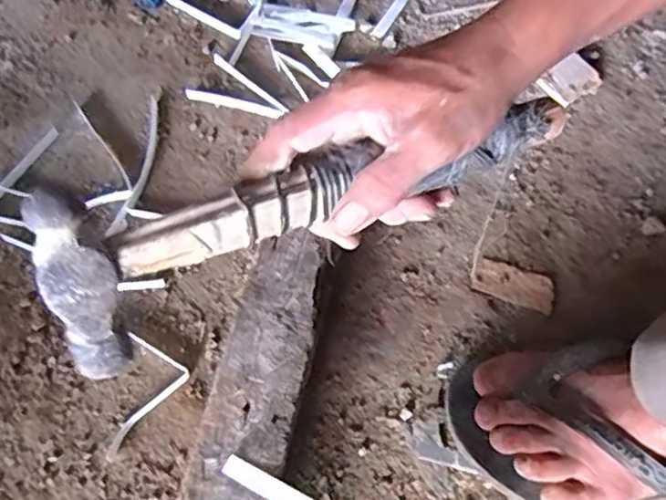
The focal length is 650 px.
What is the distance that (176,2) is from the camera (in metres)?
0.69

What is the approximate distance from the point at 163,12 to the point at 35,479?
1.519ft

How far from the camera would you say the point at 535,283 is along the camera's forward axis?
0.54m

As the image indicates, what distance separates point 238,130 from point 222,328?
197mm

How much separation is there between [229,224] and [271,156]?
4.1 cm

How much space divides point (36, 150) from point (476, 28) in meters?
0.43

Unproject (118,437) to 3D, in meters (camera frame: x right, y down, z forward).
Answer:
(-0.159, 0.139, 0.485)

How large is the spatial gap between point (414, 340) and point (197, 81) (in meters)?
0.33

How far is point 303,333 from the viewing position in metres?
0.47

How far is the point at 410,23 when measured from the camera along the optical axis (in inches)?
26.68

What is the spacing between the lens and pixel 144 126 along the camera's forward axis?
622mm

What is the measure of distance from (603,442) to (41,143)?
0.53 metres

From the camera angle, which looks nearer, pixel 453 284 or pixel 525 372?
pixel 525 372

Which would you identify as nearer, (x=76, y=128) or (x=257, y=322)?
(x=257, y=322)

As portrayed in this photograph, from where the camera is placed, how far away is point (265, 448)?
1.414 feet

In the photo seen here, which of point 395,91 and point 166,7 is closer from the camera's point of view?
point 395,91

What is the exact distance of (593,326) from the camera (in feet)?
1.69

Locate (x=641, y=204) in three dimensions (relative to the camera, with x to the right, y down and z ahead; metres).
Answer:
(0.270, -0.039, 0.572)

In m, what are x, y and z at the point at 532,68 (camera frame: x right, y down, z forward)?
(0.101, -0.092, 0.331)

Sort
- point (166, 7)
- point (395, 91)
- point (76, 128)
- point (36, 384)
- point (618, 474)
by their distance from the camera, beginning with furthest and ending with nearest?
point (166, 7) → point (76, 128) → point (36, 384) → point (618, 474) → point (395, 91)

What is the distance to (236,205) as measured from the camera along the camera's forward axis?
0.32m

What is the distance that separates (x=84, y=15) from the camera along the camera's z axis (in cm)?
67.5

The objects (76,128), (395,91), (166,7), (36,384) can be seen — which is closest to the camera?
(395,91)
